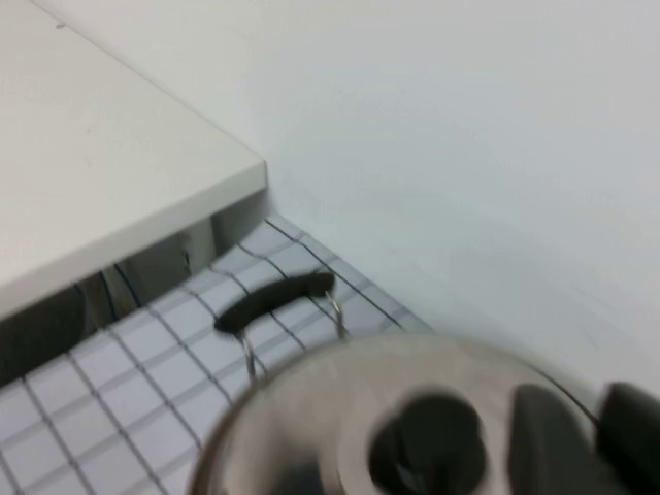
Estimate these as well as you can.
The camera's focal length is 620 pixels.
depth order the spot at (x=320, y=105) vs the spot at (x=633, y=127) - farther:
spot at (x=320, y=105)
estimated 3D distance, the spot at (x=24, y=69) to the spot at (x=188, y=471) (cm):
55.9
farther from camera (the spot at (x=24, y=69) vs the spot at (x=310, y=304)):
spot at (x=24, y=69)
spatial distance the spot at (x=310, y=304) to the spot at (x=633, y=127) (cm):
34.1
